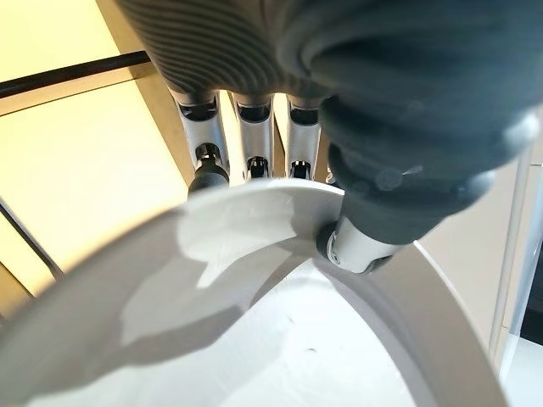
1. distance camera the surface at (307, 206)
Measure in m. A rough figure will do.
About 0.12 meters.
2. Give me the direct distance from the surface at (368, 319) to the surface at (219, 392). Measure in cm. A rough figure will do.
Somewhere around 9 centimeters.
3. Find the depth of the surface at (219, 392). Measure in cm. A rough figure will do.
Around 11 centimeters.
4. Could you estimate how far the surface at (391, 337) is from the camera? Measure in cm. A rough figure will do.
Maybe 15 centimeters.
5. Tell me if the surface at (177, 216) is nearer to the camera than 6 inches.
yes
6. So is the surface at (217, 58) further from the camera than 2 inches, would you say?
yes
